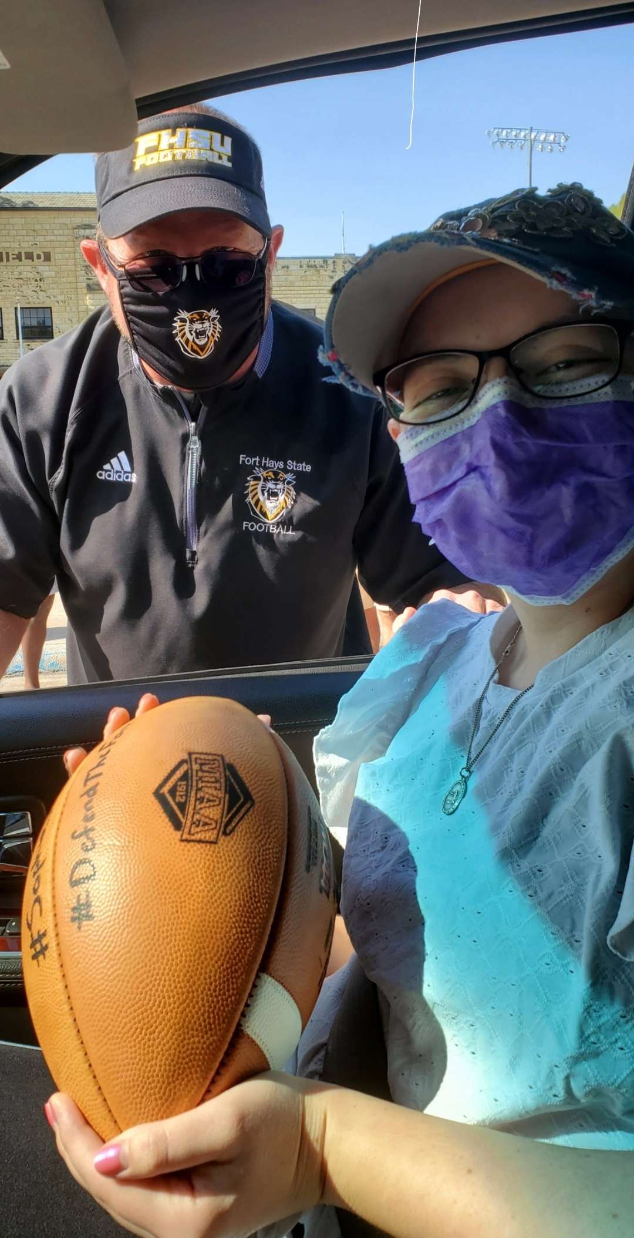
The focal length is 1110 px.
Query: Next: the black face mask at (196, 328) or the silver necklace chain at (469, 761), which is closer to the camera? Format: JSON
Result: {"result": "silver necklace chain"}
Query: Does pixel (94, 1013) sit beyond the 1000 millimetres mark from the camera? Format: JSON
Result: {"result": false}
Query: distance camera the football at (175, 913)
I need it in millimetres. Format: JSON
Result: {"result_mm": 583}
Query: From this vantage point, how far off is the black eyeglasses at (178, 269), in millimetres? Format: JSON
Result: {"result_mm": 1106}
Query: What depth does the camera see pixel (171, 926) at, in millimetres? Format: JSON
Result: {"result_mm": 581}
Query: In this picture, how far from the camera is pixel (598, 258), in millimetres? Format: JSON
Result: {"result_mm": 638}
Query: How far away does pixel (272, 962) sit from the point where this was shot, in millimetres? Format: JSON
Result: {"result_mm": 607}
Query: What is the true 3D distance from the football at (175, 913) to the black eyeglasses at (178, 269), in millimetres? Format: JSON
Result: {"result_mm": 728}
